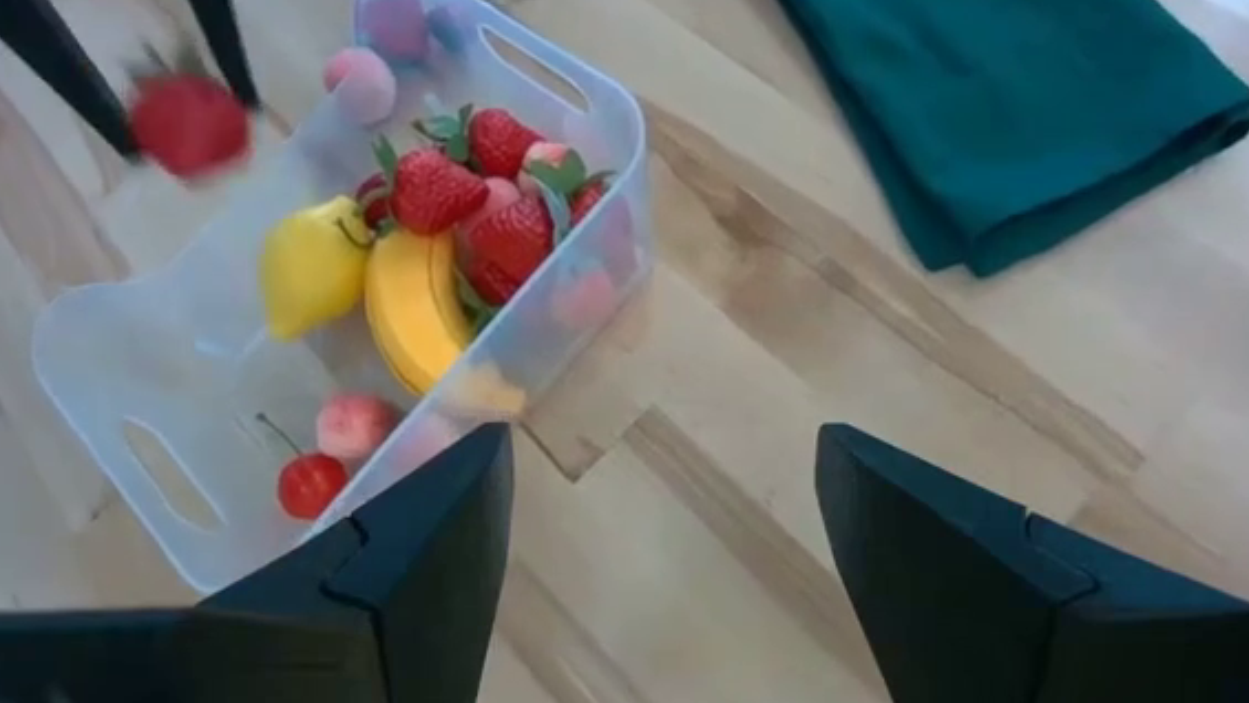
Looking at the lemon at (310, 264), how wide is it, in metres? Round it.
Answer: ~0.05 metres.
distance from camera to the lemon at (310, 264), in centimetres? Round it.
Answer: ~28 centimetres.
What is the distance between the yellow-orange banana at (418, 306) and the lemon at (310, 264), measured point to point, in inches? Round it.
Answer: ~2 inches.
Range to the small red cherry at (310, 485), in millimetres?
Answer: ~270 millimetres.
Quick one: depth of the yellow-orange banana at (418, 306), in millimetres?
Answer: ~271 millimetres.
